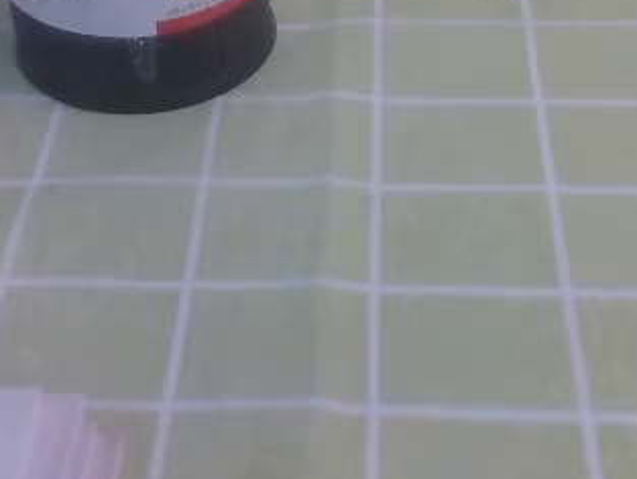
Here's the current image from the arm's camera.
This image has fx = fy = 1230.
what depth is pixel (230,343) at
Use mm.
292
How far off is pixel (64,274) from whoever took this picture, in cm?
31.0
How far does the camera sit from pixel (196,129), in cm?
35.3
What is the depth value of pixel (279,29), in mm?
389
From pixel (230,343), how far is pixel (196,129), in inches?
3.3
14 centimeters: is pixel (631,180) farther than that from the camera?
Yes.
